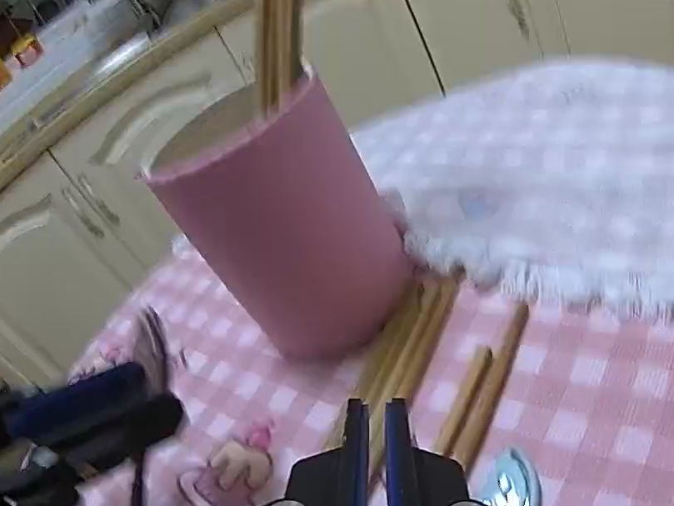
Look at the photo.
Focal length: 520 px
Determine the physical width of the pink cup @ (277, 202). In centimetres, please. 7.3 centimetres
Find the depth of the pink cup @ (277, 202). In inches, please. 7.1 inches
